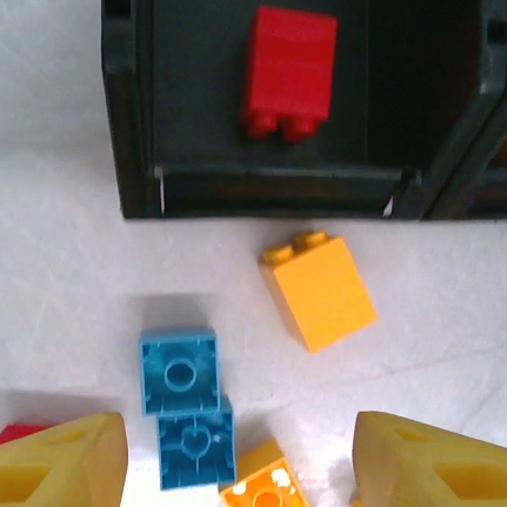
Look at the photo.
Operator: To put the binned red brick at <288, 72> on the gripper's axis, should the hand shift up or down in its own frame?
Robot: up
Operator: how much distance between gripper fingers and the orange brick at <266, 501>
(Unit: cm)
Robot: 12.6
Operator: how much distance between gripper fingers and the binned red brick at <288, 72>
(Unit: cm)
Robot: 13.6
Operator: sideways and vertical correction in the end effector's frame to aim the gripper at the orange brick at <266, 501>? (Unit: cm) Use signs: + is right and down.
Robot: 1.3, 10.7
